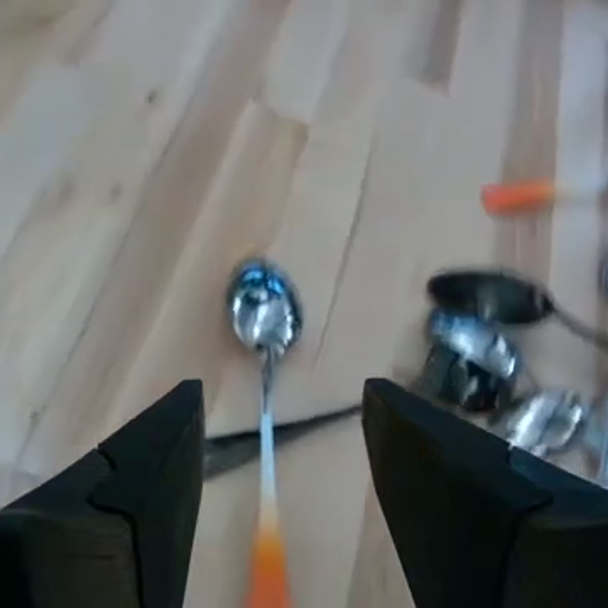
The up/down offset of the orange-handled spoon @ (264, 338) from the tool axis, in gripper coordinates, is 6 centimeters down.
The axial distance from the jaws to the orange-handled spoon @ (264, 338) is 17 centimeters.
